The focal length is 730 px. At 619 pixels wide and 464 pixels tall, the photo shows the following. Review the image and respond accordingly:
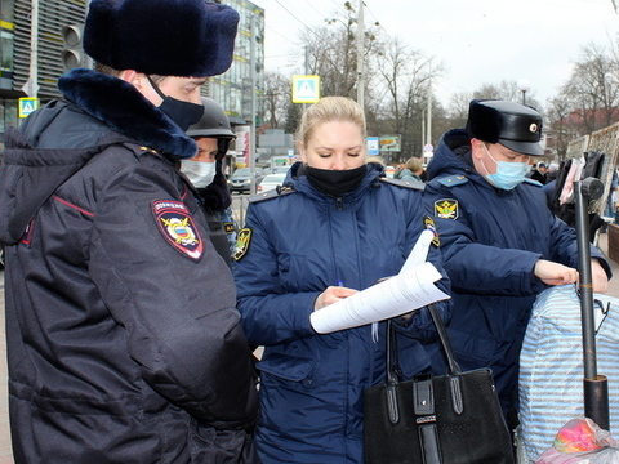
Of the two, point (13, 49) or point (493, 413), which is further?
point (13, 49)

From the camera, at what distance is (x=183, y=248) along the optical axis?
1.49m

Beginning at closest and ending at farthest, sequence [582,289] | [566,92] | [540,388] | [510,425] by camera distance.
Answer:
[582,289]
[540,388]
[510,425]
[566,92]

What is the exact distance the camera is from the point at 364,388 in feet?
7.60

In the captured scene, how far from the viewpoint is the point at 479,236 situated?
9.92 ft

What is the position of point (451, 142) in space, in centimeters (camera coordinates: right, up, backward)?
(66, 42, -335)

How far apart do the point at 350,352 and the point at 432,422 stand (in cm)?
37

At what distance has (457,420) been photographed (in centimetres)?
213

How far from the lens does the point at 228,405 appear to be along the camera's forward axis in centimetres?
154

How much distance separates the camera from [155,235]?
1.48 metres

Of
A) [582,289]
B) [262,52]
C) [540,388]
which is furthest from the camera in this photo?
[262,52]

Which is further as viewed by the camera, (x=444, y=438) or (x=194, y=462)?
(x=444, y=438)

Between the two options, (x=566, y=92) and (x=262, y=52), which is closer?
(x=566, y=92)

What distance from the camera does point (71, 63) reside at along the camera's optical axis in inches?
248

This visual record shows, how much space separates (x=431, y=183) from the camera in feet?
10.3

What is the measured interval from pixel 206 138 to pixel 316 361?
6.20ft

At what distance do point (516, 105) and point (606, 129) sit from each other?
572 centimetres

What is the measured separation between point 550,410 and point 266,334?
979 millimetres

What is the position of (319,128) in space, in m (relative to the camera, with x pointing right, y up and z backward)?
(0.03, 0.37, -2.58)

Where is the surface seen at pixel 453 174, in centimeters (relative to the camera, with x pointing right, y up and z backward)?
(62, 25, -313)

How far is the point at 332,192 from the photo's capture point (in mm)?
2495

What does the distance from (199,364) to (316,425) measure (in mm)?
1019

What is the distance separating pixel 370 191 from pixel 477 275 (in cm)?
57
